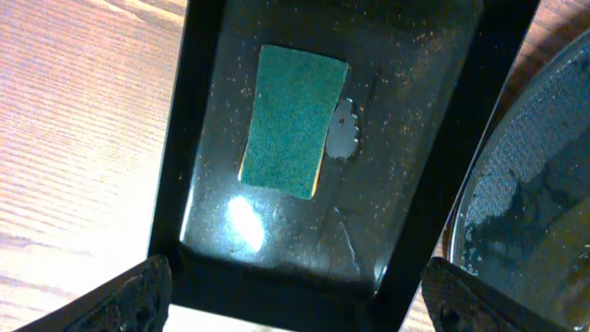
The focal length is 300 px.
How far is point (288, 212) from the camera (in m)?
0.235
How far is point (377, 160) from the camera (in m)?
0.226
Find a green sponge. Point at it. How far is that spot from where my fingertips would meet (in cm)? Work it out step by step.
Where the fingertips would meet: at (294, 272), depth: about 9.5 cm
Green sponge: at (294, 120), depth: about 19.0 cm
Ahead = object depth - fingertip depth = 19.0 - 9.5 = 9.5 cm
Right of the fingertips: about -0.1 cm
Down from the fingertips: about -6.3 cm
Total distance = sqrt(ahead^2 + right^2 + down^2) = sqrt(9.5^2 + (-0.1)^2 + (-6.3)^2) = 11.4 cm
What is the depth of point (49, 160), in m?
0.225
